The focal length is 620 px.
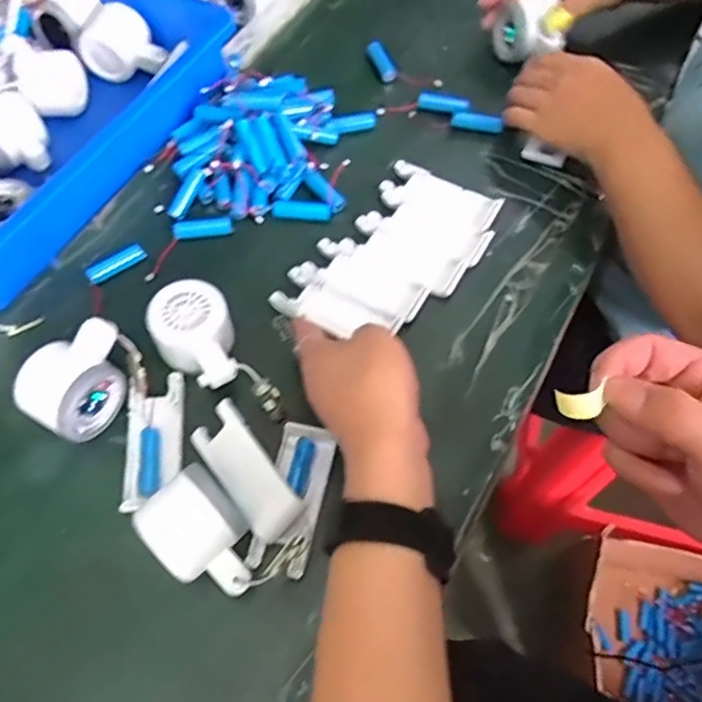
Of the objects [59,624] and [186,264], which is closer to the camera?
[59,624]

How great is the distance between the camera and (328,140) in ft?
2.005

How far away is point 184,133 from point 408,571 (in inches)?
18.30

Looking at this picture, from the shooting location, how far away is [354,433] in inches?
13.21

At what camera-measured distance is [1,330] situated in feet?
1.605

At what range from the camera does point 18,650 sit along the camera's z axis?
39.8cm

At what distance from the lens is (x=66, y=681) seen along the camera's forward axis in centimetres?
39.7

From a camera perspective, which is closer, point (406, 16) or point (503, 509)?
point (406, 16)

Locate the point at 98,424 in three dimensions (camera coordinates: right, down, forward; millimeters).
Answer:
(-187, 55, 450)

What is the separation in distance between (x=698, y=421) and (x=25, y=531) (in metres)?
0.426

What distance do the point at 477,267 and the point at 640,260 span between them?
0.126 m

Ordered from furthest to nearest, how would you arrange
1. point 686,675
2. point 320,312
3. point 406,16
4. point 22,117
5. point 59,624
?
1. point 686,675
2. point 406,16
3. point 22,117
4. point 320,312
5. point 59,624

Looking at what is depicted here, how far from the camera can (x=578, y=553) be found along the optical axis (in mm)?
1175

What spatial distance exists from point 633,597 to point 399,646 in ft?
3.366

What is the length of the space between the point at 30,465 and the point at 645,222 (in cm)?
50.3

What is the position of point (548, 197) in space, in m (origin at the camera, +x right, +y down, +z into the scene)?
(0.183, -0.143, 0.587)

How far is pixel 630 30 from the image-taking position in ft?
2.364

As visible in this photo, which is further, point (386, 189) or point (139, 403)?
point (386, 189)

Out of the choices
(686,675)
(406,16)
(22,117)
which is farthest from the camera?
(686,675)

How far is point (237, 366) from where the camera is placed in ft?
1.498

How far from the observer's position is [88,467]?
0.451 m

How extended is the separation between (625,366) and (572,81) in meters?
0.337

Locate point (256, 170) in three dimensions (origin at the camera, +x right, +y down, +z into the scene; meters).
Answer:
(-0.085, -0.161, 0.553)
